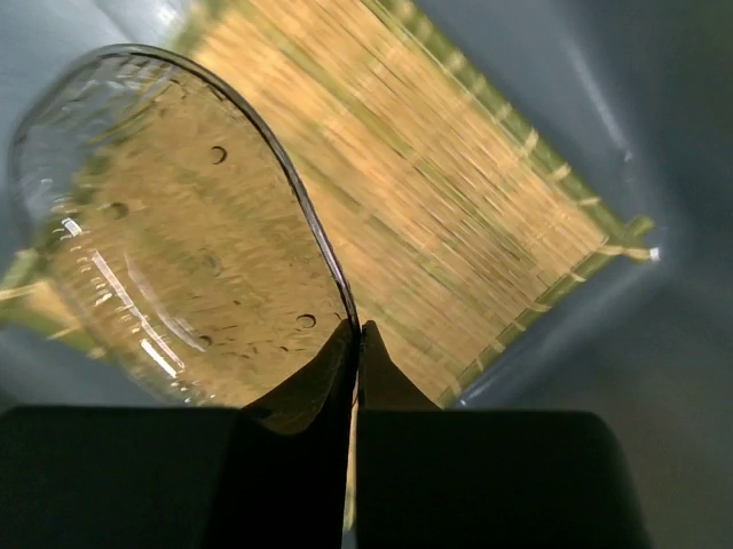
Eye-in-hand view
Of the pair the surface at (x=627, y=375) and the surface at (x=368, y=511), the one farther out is the surface at (x=627, y=375).
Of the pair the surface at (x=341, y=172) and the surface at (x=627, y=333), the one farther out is the surface at (x=627, y=333).
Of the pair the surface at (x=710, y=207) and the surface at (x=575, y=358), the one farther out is the surface at (x=575, y=358).
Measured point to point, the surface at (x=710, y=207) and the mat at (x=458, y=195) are eleven centimetres apart.
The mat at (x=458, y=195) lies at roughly twenty-one centimetres from the camera.
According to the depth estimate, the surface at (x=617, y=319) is twenty-four centimetres from the camera.
